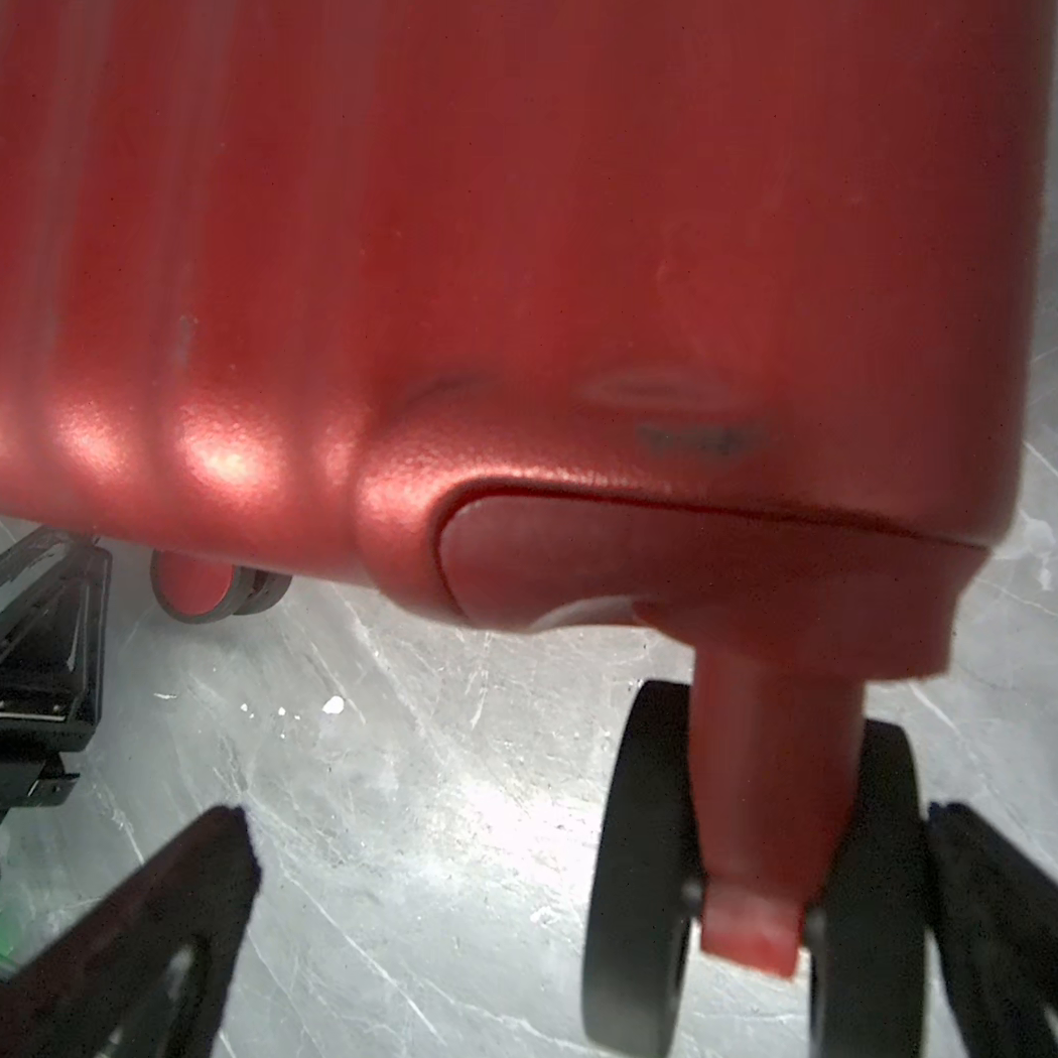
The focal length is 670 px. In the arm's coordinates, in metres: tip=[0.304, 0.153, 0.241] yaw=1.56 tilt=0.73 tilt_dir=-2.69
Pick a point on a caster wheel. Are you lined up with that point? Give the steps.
Caster wheel: pixel (869, 919)
Spot straight below the gripper: (758, 660)
Gap right in the image ≈ 0.037 m
Gap up in the image ≈ -0.004 m
Image right, in the arm's axes = (cos(yaw), sin(yaw)) = (cos(1.56), sin(1.56)) = (0.011, 1.000)
Image up, in the arm's axes = (-sin(yaw), cos(yaw)) = (-1.000, 0.011)
Move = gap right × image right + gap up × image up = 0.037 × (0.011, 1.000) + (-0.004) × (-1.000, 0.011) = (0.004, 0.037) m
Goal = tip + move = (0.304, 0.153) + (0.004, 0.037) = (0.308, 0.190) m
Length of the move = √(0.004² + 0.037²) = 0.037 m
Lined up (within 0.02 m)? 0.037 ≥ 0.02, so no
